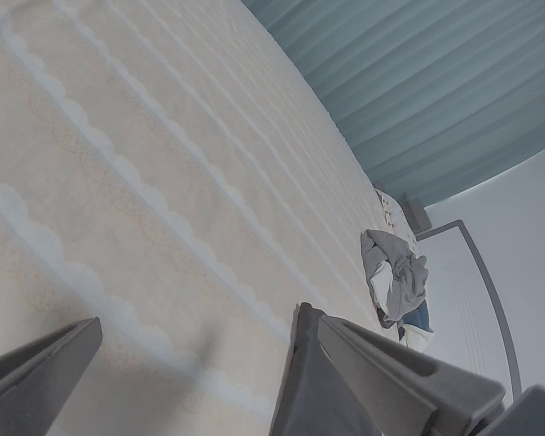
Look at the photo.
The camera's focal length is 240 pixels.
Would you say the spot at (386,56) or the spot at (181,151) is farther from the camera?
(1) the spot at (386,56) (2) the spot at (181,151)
1
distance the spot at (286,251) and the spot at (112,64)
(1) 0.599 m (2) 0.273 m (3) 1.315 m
2
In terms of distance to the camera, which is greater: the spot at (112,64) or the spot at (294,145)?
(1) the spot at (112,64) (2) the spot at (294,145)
2
